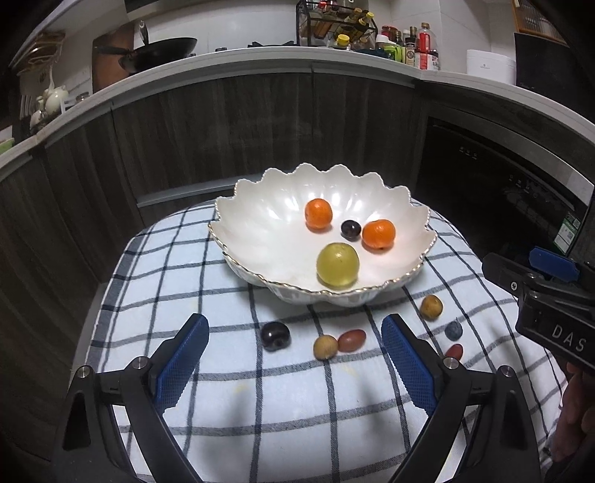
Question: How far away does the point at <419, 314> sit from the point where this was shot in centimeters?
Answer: Around 22.4 cm

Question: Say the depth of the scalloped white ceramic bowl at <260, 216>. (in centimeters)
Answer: Around 34.6 cm

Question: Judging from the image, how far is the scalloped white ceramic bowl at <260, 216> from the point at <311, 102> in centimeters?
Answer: Around 43.0 cm

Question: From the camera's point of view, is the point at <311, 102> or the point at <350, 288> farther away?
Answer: The point at <311, 102>

